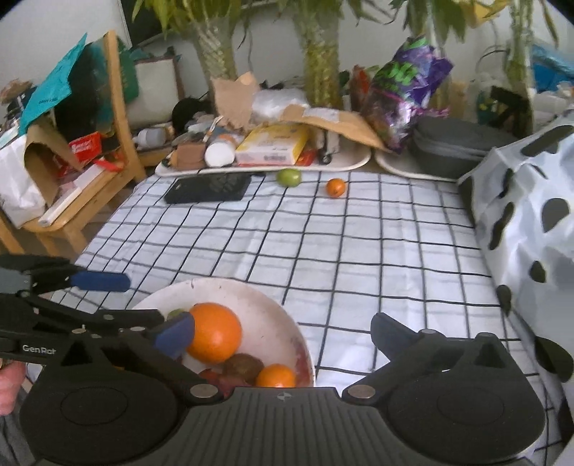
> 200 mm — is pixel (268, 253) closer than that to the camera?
nope
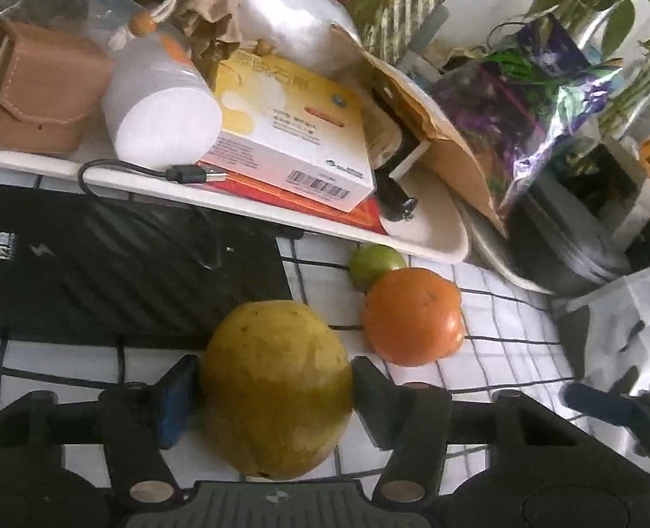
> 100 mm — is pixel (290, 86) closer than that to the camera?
nope
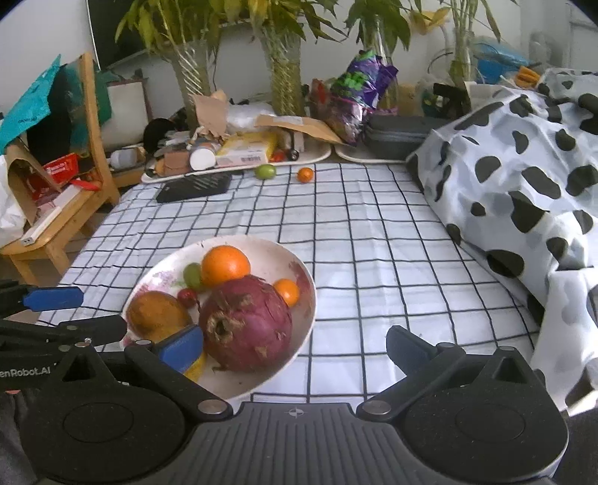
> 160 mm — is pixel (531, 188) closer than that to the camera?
nope
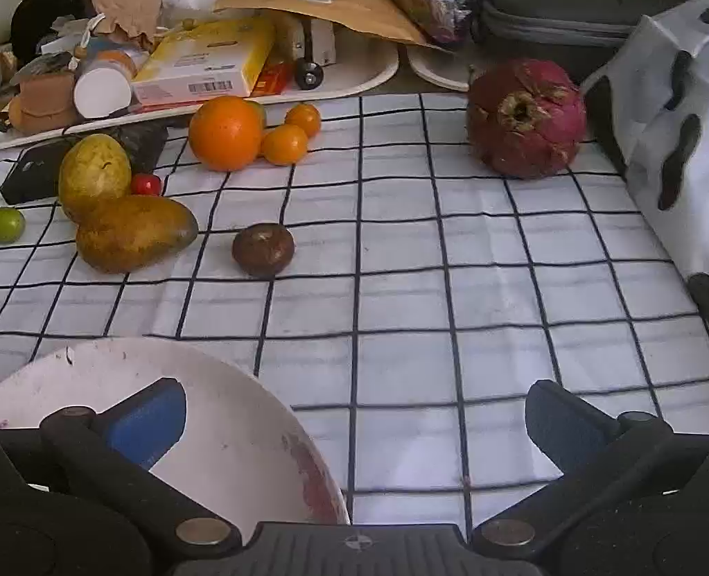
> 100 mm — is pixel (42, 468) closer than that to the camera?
yep
